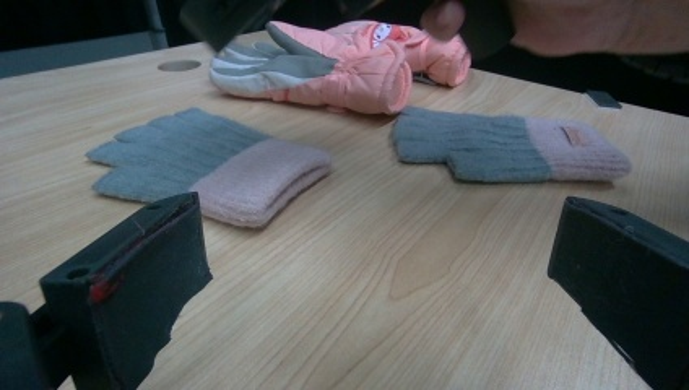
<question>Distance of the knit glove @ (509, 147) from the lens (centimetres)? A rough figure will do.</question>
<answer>Roughly 26 cm.</answer>
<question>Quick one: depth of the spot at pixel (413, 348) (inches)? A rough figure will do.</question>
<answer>It's 5 in away.</answer>
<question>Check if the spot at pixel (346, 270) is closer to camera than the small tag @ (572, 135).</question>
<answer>yes</answer>
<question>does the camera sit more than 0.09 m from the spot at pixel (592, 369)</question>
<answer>yes</answer>
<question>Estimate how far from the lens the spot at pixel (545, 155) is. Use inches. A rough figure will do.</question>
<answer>It's about 10 in away.</answer>
